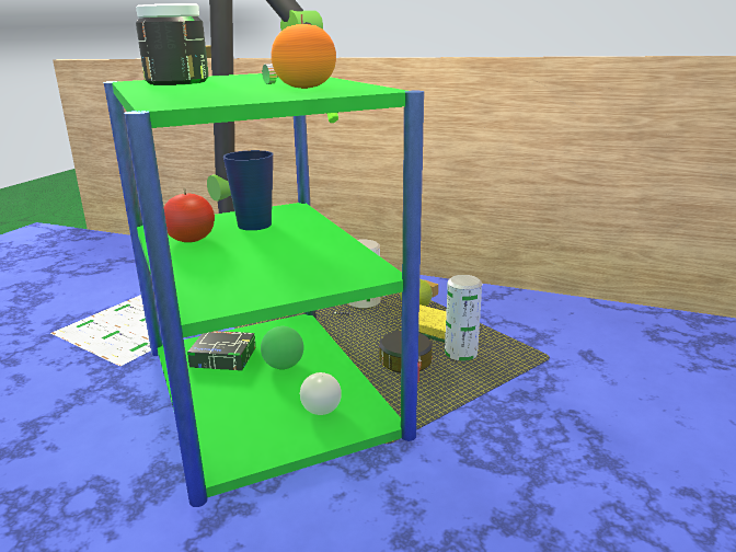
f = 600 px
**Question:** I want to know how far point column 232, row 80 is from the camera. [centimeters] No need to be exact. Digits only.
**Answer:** 81

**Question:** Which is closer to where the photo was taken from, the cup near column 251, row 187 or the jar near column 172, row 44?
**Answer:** jar

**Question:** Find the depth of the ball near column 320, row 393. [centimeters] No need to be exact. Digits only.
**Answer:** 78

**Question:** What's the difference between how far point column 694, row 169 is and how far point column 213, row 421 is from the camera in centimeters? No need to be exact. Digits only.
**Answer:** 40

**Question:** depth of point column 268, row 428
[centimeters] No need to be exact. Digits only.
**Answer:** 79

